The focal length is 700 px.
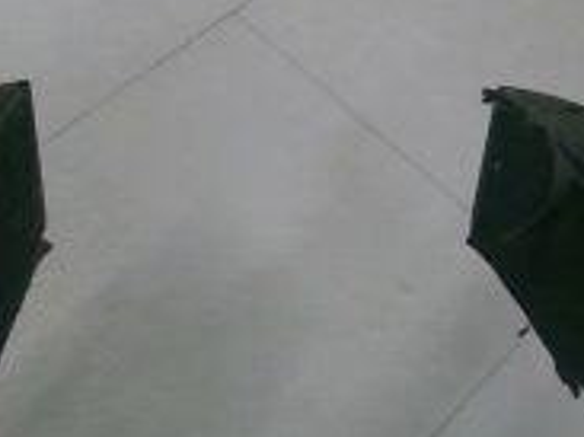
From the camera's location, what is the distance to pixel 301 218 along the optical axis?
139mm

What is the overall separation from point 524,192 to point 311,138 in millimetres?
71

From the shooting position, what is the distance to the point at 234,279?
13.2cm

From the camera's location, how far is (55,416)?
0.117m

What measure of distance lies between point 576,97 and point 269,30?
0.227 feet

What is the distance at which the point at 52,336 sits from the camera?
0.402ft

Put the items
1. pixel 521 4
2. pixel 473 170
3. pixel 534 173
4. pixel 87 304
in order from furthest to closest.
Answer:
pixel 521 4 > pixel 473 170 > pixel 87 304 > pixel 534 173

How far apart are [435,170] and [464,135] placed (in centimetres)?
1.1

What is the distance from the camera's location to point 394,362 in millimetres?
128

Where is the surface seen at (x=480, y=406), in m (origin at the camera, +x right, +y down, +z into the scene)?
(0.032, 0.033, 0.127)

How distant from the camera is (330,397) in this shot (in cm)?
12.4

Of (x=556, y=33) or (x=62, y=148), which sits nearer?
(x=62, y=148)

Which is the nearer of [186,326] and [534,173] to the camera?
[534,173]

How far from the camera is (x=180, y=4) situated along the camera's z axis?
0.160 m

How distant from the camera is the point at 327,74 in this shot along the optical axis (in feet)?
0.510

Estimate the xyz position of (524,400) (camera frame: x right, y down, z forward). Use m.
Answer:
(0.041, 0.032, 0.128)

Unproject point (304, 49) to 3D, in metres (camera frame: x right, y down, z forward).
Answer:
(0.002, -0.039, 0.158)

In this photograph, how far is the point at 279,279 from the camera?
5.23 inches

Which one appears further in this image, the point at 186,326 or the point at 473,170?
the point at 473,170

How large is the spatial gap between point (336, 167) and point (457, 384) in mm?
48

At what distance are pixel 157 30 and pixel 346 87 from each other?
45mm

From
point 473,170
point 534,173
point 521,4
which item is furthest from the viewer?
point 521,4
